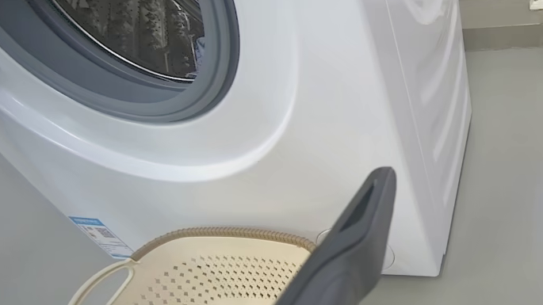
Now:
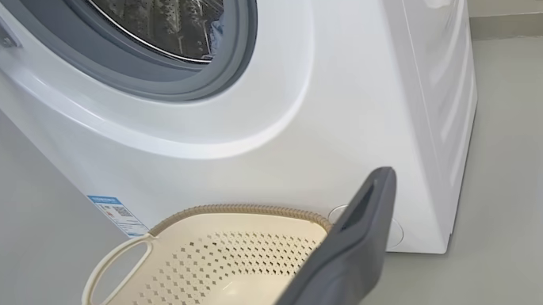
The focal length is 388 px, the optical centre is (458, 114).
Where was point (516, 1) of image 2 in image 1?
[510, 13]
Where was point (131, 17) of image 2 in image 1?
[115, 33]
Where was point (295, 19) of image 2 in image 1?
[278, 40]
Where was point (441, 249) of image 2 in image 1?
[434, 272]
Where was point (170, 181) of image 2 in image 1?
[153, 203]
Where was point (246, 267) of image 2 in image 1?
[232, 291]
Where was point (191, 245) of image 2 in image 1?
[175, 269]
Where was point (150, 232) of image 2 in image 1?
[131, 257]
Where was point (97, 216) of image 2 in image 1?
[79, 237]
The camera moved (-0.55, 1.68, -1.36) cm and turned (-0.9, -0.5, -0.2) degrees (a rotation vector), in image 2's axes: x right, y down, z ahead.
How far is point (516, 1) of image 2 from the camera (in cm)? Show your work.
Match in image 1: (510, 13)
Lens distortion: small
Without the rotation = (510, 13) rotated by (0.9, 0.5, 0.2) degrees = (514, 7)
Disparity in y = 7 - 1 = 6 px, too small to triangulate
Depth: about 105.6 cm
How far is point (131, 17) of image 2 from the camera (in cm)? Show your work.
Match in image 1: (115, 33)
Lens distortion: too large to triangulate
Depth: about 51.7 cm
